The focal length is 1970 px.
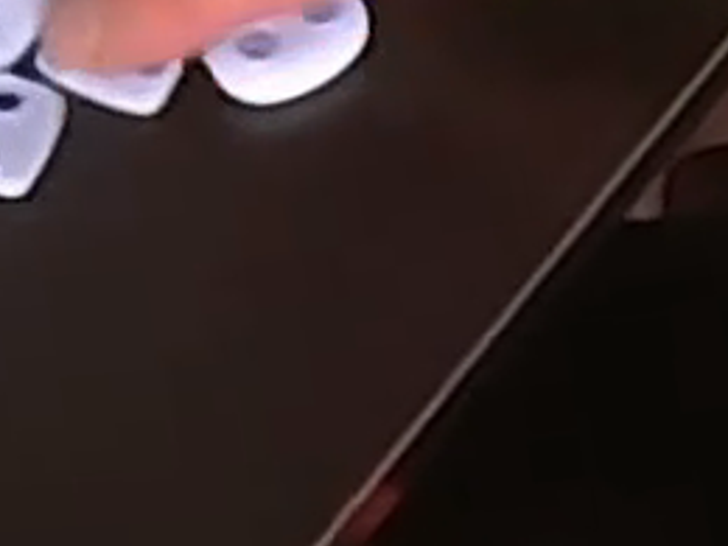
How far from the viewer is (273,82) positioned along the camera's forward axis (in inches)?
10.27

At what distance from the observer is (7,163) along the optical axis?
0.829 ft

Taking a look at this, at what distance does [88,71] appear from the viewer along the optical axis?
10.21 inches

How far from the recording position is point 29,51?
10.33 inches

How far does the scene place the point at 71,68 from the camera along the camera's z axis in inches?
10.24

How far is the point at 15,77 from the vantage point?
0.260 meters
